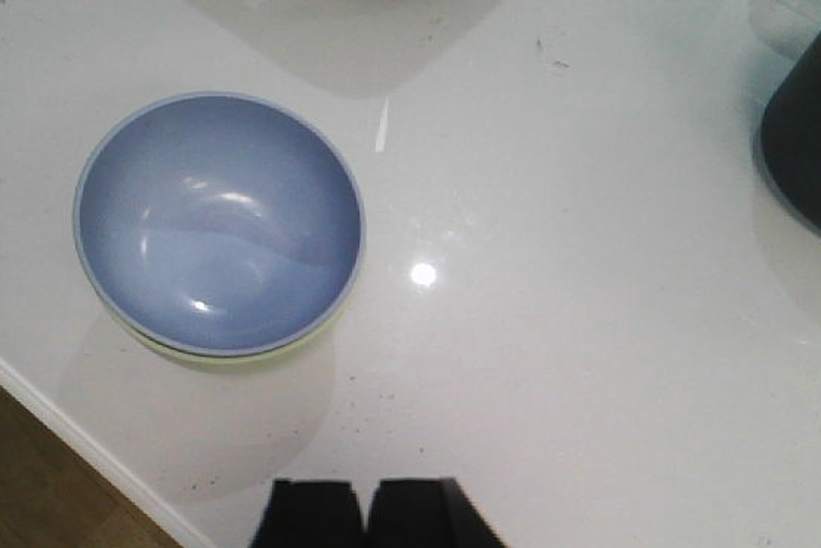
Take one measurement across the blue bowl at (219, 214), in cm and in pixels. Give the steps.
Actual size ≈ 13.4 cm
Edges: (74, 225), (363, 225)
Size in the image = 363 - 74 = 289 px
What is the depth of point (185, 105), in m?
0.36
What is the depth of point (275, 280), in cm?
39.2
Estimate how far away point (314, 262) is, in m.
0.38
